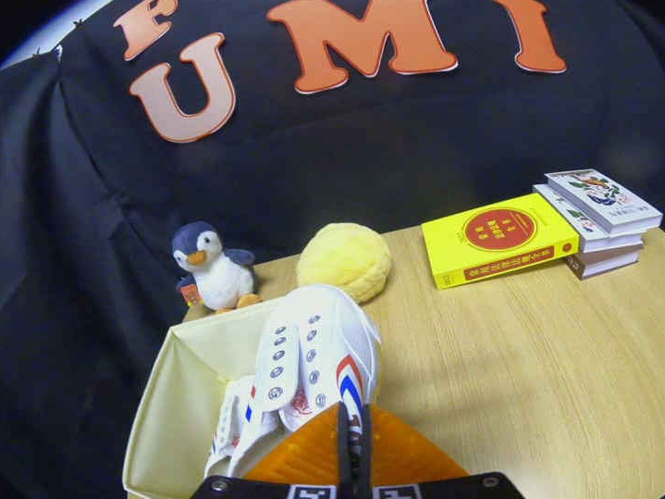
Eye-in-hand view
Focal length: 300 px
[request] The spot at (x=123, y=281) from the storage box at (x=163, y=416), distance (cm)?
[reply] 72.1 centimetres
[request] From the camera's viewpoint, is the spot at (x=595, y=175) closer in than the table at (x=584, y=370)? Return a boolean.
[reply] False
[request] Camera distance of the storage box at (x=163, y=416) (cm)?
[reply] 25.5 centimetres
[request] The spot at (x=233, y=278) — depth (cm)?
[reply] 58.9 centimetres
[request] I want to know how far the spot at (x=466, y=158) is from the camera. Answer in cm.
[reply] 65.3 centimetres
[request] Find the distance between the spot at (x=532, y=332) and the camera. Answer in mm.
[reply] 352 millimetres
